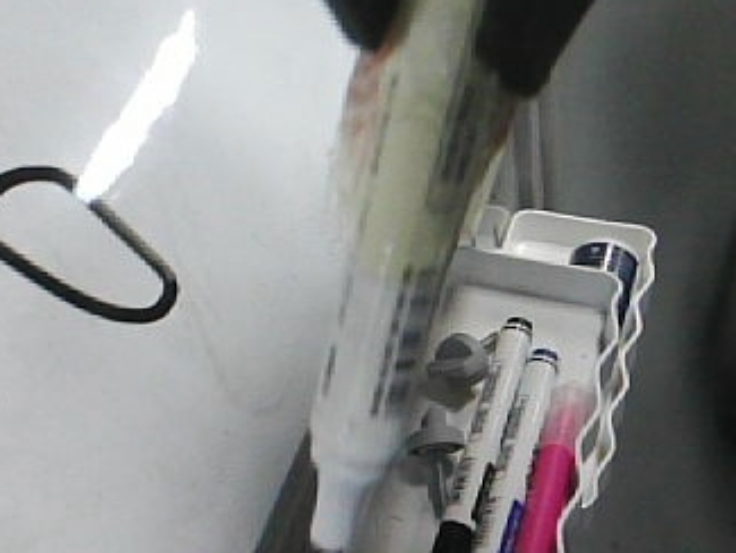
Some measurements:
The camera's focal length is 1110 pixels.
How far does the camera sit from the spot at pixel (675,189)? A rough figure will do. 162 cm.
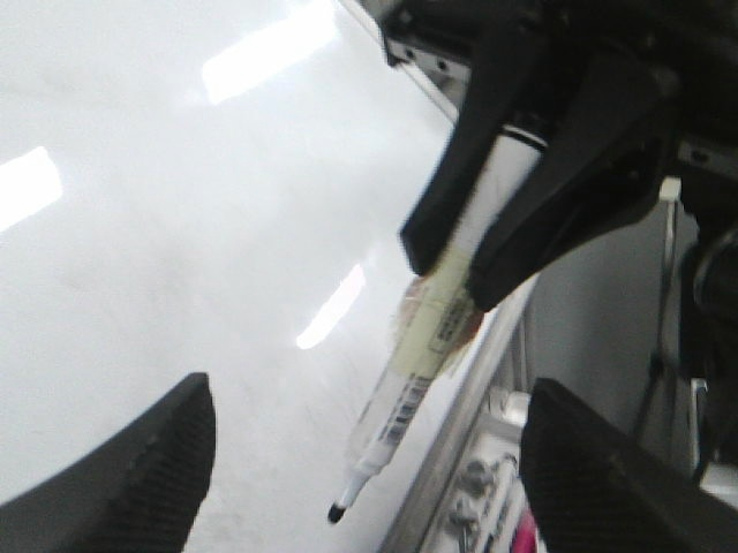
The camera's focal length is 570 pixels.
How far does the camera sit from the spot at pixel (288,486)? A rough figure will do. 30 cm.
